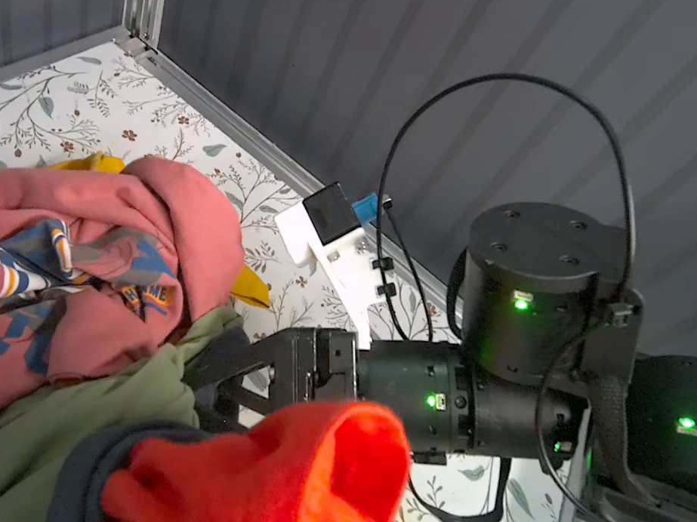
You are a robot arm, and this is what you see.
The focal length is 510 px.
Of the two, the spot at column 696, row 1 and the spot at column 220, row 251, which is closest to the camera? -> the spot at column 220, row 251
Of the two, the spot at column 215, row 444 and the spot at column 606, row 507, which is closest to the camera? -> the spot at column 215, row 444
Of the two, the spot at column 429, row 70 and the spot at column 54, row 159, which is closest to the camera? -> the spot at column 54, row 159
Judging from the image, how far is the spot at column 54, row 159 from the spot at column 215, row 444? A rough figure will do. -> about 49 centimeters
